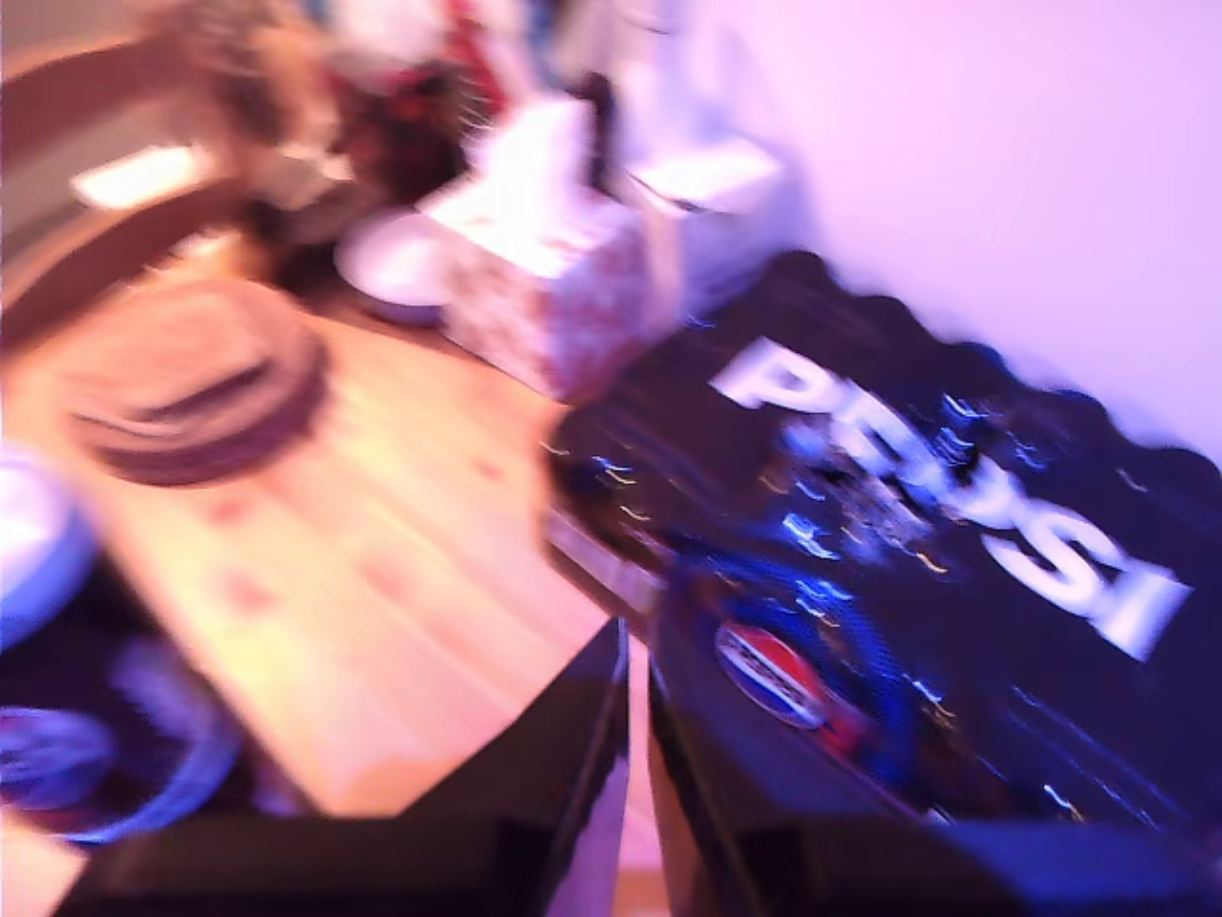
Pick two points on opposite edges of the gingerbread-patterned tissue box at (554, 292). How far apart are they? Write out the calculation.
Physical size ≈ 15.3 cm
Edge pixels: (447, 281), (648, 302)
Size in pixels = sqrt((648 - 447)^2 + (302 - 281)^2) = 202 px
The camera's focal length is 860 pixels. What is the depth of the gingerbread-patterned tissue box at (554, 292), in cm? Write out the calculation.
Depth = focal length * physical size / size in pixels = 860 * 15.3 / 202 = 65.1 cm
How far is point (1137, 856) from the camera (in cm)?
5.4
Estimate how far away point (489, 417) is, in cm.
65.6
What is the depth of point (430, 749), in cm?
49.8
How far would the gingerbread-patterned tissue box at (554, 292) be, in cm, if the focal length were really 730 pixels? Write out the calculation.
Depth = focal length * physical size / size in pixels = 730 * 15.3 / 202 = 55.3 cm
